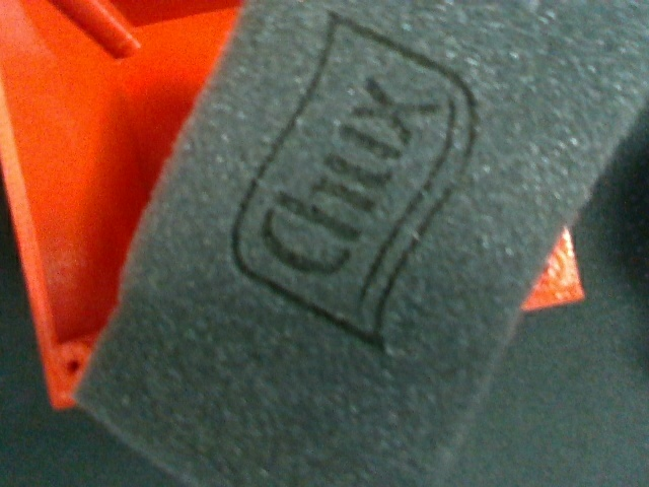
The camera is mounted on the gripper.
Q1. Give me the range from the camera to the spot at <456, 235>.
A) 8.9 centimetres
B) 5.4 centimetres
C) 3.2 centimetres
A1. A

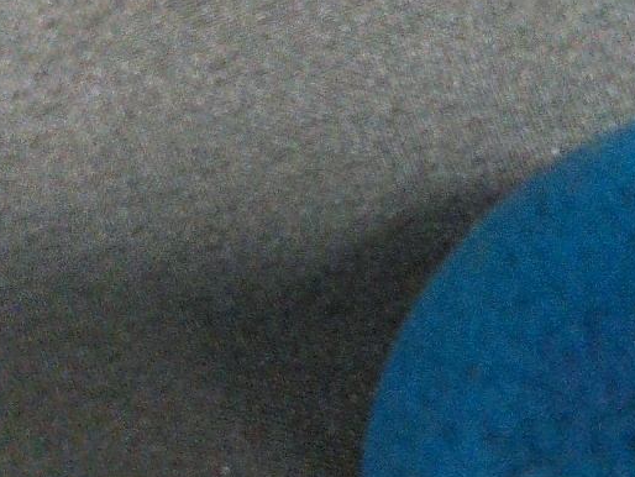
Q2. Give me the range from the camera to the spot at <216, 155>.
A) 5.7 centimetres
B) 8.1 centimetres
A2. B

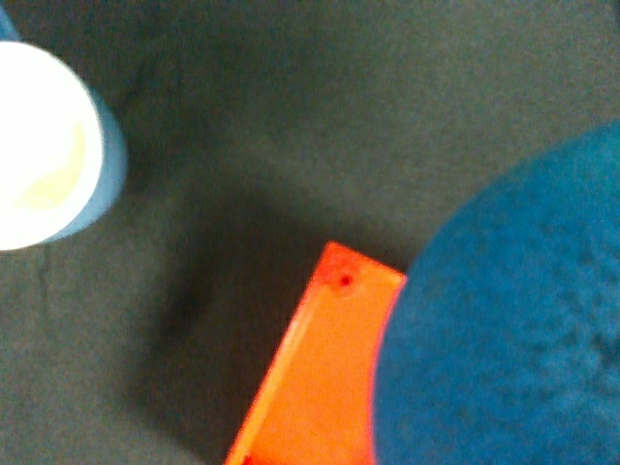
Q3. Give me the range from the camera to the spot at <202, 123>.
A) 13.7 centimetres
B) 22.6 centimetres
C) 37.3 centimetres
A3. B

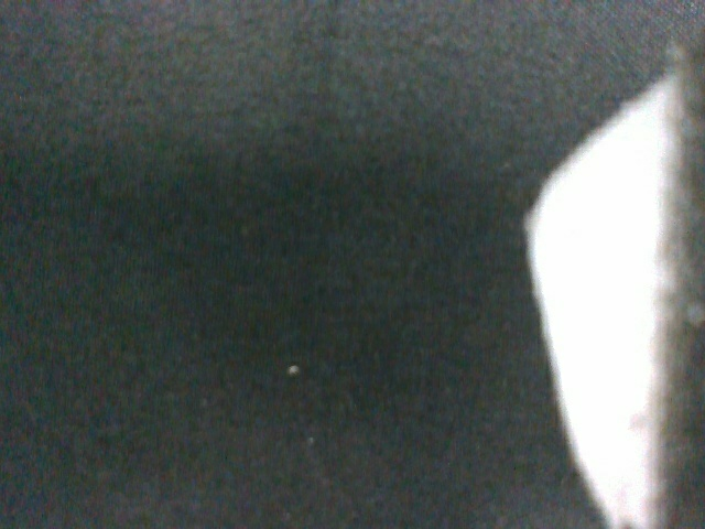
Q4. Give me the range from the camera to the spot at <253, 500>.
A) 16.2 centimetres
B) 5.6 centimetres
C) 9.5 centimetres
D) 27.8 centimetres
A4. C

